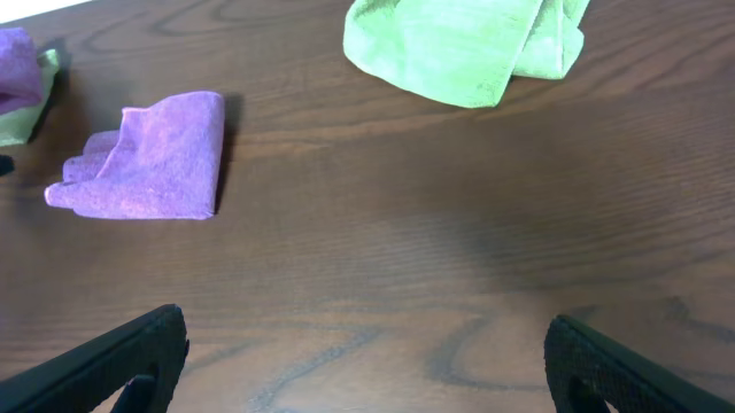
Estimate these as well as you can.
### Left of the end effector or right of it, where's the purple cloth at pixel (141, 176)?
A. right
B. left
B

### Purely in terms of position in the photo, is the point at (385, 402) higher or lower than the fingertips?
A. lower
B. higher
A

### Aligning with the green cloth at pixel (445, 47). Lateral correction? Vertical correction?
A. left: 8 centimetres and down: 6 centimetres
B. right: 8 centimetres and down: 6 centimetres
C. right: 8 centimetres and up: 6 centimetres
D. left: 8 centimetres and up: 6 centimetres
C

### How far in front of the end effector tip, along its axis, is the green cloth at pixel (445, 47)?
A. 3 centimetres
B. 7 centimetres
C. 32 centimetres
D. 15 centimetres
C

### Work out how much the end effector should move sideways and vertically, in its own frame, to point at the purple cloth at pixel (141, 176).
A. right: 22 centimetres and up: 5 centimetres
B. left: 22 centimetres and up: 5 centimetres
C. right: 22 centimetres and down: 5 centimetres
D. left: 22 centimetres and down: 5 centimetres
D

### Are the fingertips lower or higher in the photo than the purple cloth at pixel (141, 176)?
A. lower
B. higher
A

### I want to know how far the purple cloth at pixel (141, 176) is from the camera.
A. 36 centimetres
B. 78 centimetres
A

